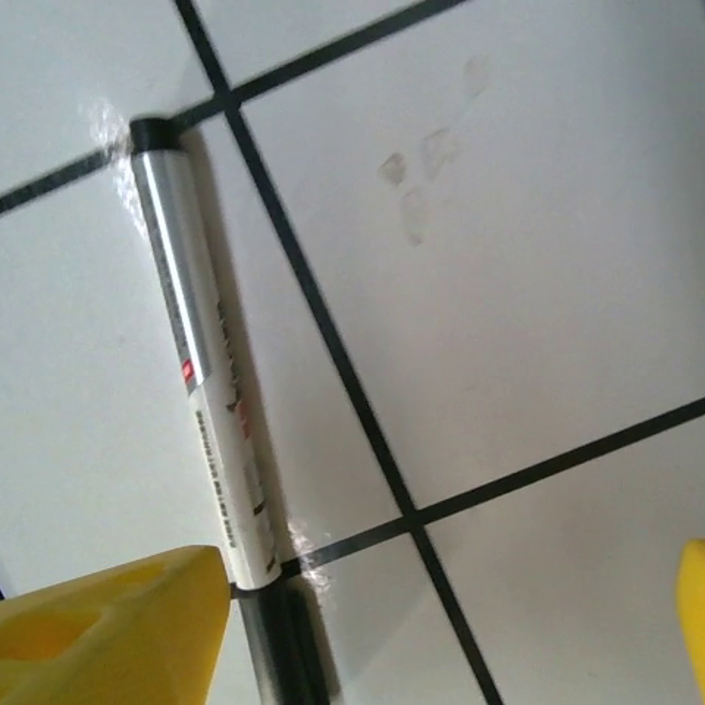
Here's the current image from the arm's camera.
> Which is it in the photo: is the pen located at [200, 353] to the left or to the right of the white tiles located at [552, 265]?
left
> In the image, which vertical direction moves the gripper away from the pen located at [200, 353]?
down
